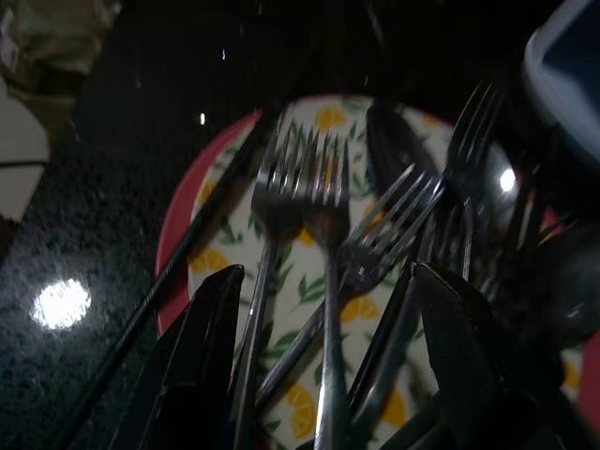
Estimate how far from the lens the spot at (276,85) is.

Approximately 27 centimetres.

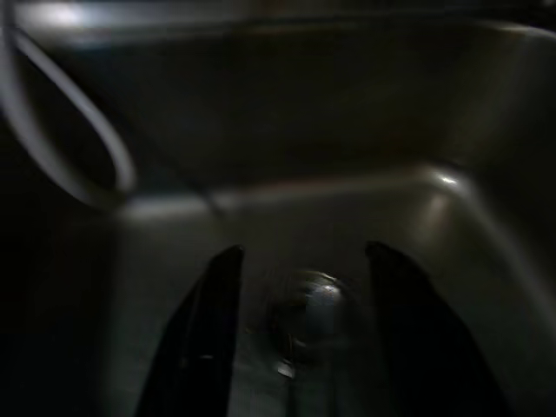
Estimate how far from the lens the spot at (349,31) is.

Approximately 24 centimetres.

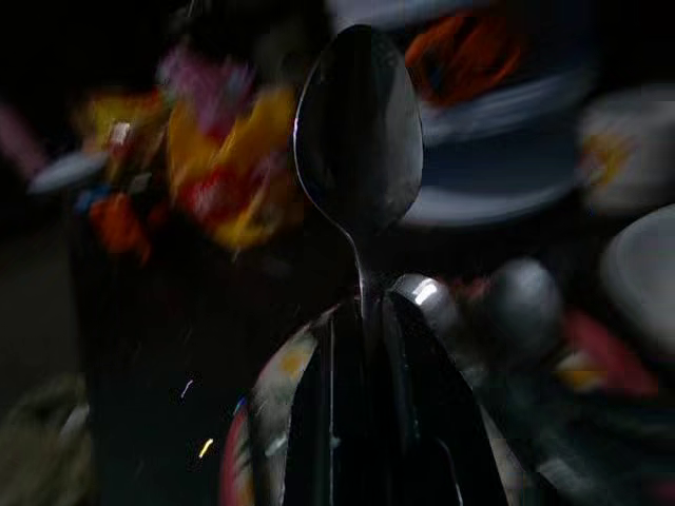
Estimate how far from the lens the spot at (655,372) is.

Approximately 24 centimetres.

